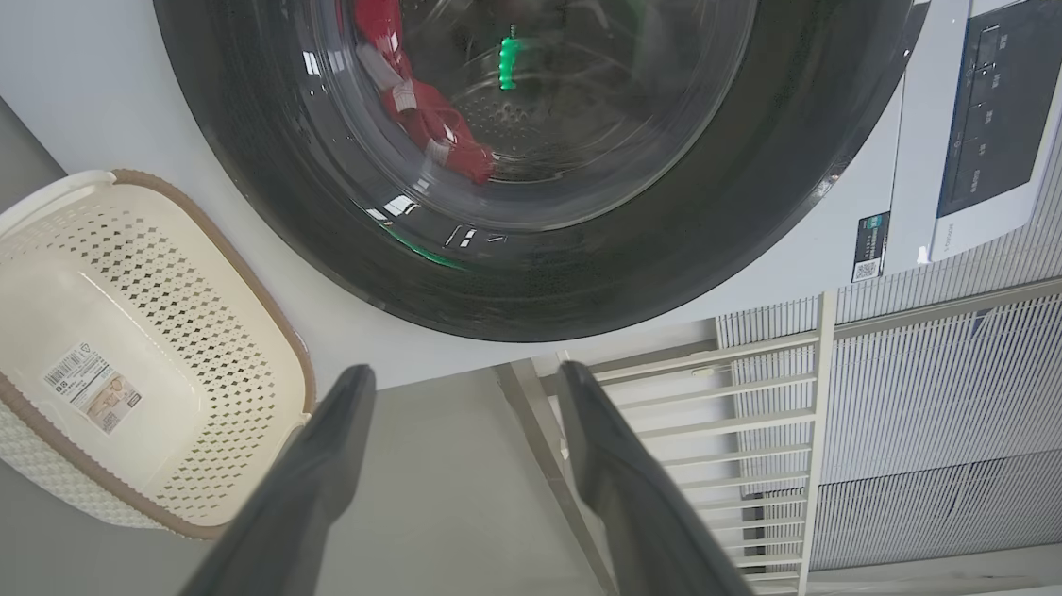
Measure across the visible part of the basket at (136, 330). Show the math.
Physical span ≈ 26.3 cm
Edge pixels: (27, 476), (214, 226)
Span in pixels = √((214 − 27)² + (476 − 226)²) = 312 px
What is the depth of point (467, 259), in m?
0.41
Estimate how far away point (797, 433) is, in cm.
184.9
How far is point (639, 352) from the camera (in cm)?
181.8
